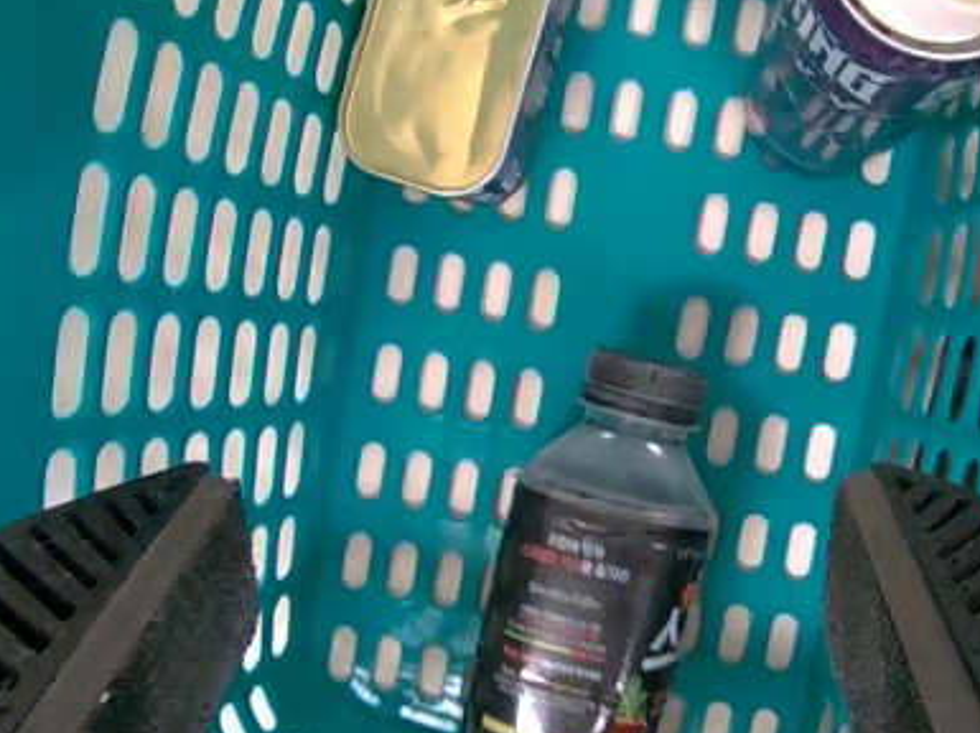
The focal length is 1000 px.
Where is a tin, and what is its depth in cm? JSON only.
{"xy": [459, 34], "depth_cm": 31.1}
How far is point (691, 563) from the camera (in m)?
0.307
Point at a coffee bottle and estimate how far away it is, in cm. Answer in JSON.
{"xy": [576, 660], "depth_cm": 30.3}
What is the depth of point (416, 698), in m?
0.381
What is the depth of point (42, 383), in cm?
22.2
